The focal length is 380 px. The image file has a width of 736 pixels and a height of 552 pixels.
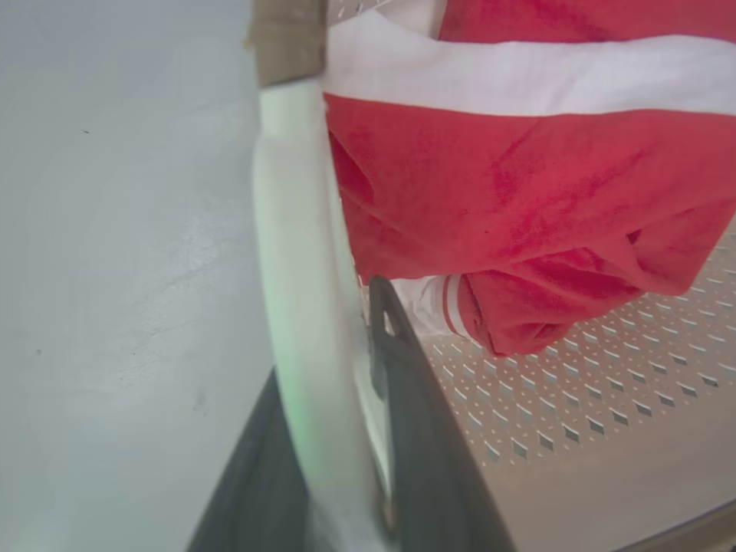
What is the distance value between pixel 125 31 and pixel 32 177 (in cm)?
11.6

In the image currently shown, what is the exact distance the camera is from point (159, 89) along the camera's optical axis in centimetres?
22.8

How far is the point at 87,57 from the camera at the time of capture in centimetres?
21.5

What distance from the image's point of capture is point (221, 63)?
225 millimetres

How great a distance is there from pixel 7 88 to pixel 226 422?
27.5 cm

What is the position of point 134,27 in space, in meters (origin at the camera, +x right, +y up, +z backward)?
(-0.140, 0.149, -0.211)

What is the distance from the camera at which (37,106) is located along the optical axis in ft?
0.73

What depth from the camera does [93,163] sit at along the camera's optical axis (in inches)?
9.37

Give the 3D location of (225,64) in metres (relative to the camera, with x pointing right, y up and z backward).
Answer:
(-0.089, 0.132, -0.226)

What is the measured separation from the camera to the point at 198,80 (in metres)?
0.23

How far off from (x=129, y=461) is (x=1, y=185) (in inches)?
9.04

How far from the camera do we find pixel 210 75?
227 mm

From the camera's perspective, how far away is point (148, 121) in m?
0.23

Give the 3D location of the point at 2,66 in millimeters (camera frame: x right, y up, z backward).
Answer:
(-224, 129, -210)

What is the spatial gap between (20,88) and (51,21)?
0.05m

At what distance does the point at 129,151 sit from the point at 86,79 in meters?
0.05

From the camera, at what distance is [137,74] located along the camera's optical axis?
0.22 metres
